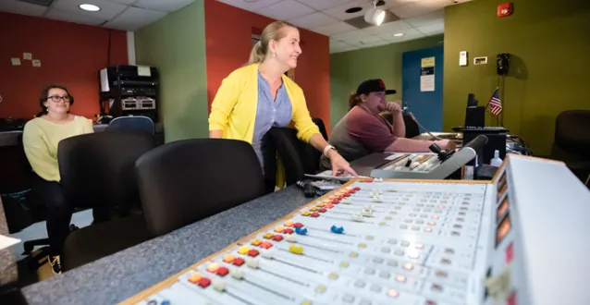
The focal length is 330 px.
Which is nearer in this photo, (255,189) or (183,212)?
(183,212)

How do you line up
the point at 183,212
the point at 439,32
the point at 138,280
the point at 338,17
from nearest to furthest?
the point at 138,280 → the point at 183,212 → the point at 338,17 → the point at 439,32

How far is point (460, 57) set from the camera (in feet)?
14.1

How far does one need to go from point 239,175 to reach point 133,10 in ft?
13.0

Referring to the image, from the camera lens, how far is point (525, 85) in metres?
3.90

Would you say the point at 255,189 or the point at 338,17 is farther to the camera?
the point at 338,17

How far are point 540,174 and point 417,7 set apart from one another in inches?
177

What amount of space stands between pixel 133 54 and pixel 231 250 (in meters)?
5.48

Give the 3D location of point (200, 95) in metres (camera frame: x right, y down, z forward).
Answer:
(-1.18, -0.71, 4.04)

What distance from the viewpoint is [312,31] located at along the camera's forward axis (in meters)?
5.41

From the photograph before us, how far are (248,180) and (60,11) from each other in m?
4.40

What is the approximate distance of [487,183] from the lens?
32.9 inches

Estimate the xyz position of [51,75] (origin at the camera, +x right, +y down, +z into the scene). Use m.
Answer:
(-3.29, -1.04, 4.39)

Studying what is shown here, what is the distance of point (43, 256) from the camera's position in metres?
2.23

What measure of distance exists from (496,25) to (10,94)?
20.0 ft

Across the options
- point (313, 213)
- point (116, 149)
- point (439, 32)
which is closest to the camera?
point (313, 213)

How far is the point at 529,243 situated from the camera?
30 centimetres

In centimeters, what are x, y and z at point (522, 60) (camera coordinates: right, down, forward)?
(271, -110, 388)

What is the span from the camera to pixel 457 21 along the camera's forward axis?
4328mm

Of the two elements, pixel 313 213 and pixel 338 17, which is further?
pixel 338 17

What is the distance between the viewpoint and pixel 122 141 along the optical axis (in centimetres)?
171

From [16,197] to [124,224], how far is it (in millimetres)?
2540

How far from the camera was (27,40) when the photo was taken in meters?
4.16
